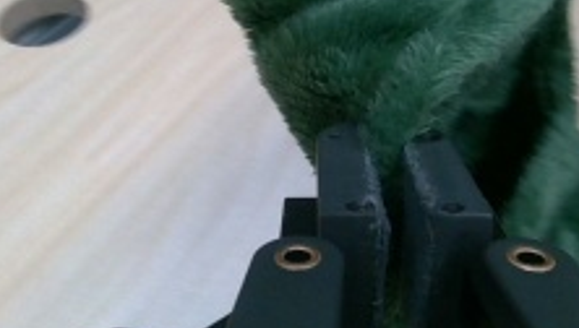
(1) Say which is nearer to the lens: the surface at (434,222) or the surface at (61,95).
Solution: The surface at (434,222).
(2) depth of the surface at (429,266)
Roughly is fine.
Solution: Looks like 7 cm.
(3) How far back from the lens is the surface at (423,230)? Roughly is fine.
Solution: 8 cm from the camera.
